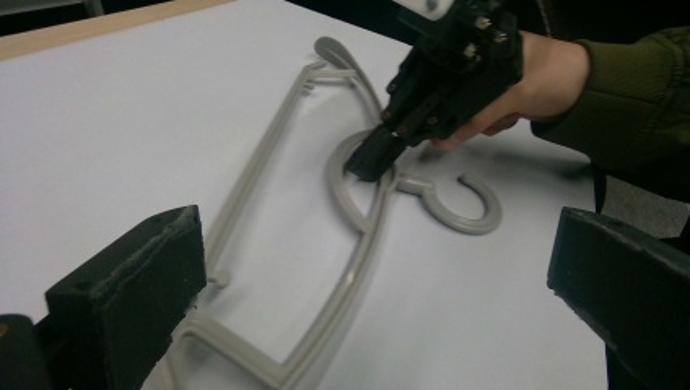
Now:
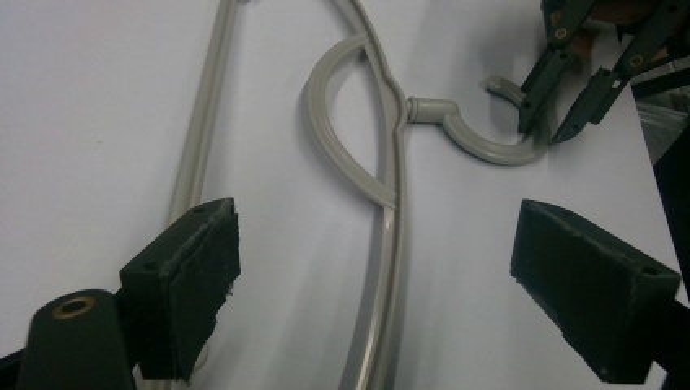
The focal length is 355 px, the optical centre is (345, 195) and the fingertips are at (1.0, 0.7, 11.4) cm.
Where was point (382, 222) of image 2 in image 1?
[360, 244]
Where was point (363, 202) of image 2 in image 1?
[352, 233]
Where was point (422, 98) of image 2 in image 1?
[410, 175]
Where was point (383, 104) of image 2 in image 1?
[382, 175]
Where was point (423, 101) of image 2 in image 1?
[410, 178]
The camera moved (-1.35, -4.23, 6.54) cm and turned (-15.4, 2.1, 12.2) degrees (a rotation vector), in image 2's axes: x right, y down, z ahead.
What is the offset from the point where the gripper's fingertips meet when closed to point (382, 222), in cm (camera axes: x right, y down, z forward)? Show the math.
Match in image 1: (360, 244)
Lens distortion: small
With the camera's turn undone = (360, 244) rotated by (15.4, -2.1, -12.2) degrees = (347, 146)
Parallax in y = 146 - 222 = -76 px
Pixels from centre = 146 - 195 = -49 px
Depth = (focal length * move down - pixels from centre * move ahead) / parallax = (355 * (-4.23) - (-49) * 6.54) / (-76) = (-1501.65 - (-320.46)) / (-76) = -1181.19 / (-76) = 15.5 cm
Right of the camera = (x - centre x) * depth / focal length = (382 - 345) * 15.5 / 355 = 1.6 cm
Down from the camera = (y - centre y) * depth / focal length = (222 - 195) * 15.5 / 355 = 1.2 cm
From the fingertips = (right, down, depth) - fingertips = (1.6, 1.2, 15.5) - (1.0, 0.7, 11.4) = (0.6, 0.5, 4.1) cm
Between the fingers? no
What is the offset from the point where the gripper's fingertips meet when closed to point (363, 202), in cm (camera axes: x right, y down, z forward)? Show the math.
Match in image 1: (352, 233)
Lens distortion: small
With the camera's turn undone = (352, 233) rotated by (15.4, -2.1, -12.2) degrees = (337, 137)
Parallax in y = 137 - 202 = -65 px
Pixels from centre = 137 - 195 = -58 px
Depth = (focal length * move down - pixels from centre * move ahead) / parallax = (355 * (-4.23) - (-58) * 6.54) / (-65) = (-1501.65 - (-379.32)) / (-65) = -1122.33 / (-65) = 17.3 cm
Right of the camera = (x - centre x) * depth / focal length = (363 - 345) * 17.3 / 355 = 0.9 cm
Down from the camera = (y - centre y) * depth / focal length = (202 - 195) * 17.3 / 355 = 0.3 cm
From the fingertips = (right, down, depth) - fingertips = (0.9, 0.3, 17.3) - (1.0, 0.7, 11.4) = (-0.1, -0.4, 5.9) cm
Between the fingers? no
